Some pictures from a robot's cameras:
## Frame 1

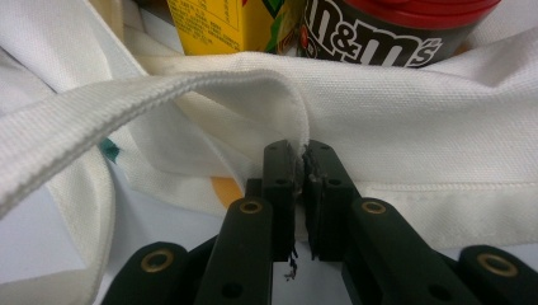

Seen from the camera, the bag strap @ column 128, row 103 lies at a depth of 5.3cm.
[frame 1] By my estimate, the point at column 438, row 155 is 9.6cm from the camera.
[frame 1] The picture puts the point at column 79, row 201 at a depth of 10.0cm.
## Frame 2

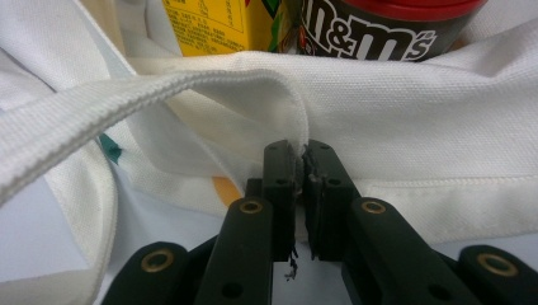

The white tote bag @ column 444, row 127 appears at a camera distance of 10.6cm.
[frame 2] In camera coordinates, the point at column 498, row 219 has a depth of 11.3cm.
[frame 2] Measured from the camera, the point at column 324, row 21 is 9.8cm away.
